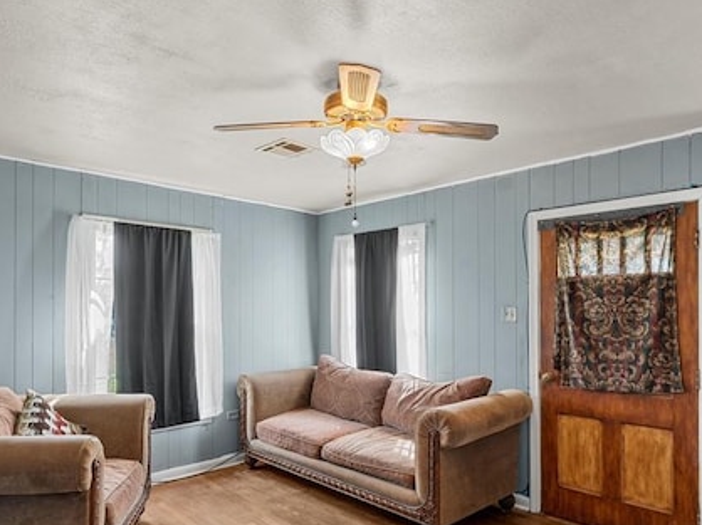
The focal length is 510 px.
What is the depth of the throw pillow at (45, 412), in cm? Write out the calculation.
Edges: (14, 430), (83, 430)
Real size ≈ 39.4 cm
Size in pixels = 83 − 14 = 69 px
Depth = focal length × real size / size in pixels = 510 × 39.4 / 69 = 291.2 cm
